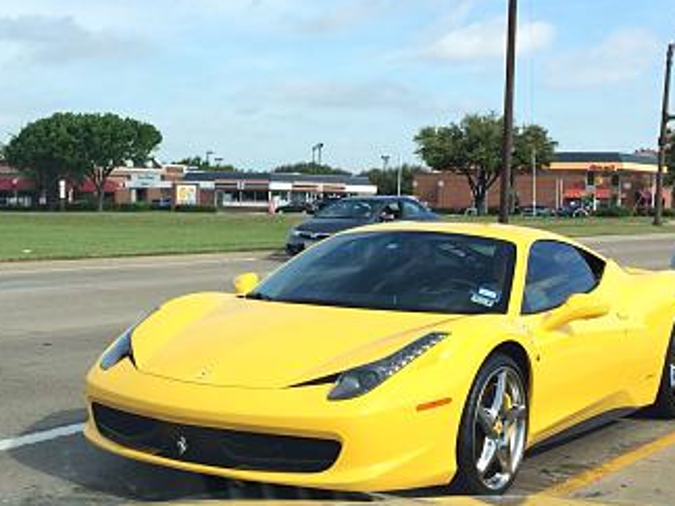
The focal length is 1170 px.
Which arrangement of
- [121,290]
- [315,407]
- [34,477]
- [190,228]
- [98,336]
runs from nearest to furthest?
[315,407] → [34,477] → [98,336] → [121,290] → [190,228]

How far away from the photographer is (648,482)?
5992mm

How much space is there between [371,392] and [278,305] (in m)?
1.30

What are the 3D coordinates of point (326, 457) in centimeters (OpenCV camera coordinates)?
(-5, 87, 497)

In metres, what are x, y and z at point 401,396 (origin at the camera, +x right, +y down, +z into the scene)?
(0.28, 0.63, 5.11)

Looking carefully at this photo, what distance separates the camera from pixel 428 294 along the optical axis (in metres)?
6.28

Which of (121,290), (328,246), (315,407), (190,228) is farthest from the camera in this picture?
(190,228)

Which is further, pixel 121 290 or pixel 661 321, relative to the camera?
pixel 121 290

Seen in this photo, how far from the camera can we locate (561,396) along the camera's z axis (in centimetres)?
645

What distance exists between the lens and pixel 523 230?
23.3 ft

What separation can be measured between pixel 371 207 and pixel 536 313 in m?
17.9

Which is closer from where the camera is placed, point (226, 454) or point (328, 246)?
point (226, 454)

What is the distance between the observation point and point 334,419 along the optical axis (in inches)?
194

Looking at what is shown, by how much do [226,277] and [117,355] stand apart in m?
14.5

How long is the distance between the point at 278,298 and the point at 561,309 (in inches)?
60.5

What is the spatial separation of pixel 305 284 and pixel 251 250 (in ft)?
77.9

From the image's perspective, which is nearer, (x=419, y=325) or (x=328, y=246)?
(x=419, y=325)

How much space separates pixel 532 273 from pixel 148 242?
29036mm

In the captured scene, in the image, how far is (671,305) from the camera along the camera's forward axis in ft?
26.3

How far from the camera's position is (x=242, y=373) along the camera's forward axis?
5.23m

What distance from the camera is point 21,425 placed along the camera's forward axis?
282 inches

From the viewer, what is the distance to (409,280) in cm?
648

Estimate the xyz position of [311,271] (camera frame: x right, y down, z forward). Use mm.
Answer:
(-153, 110, 6790)
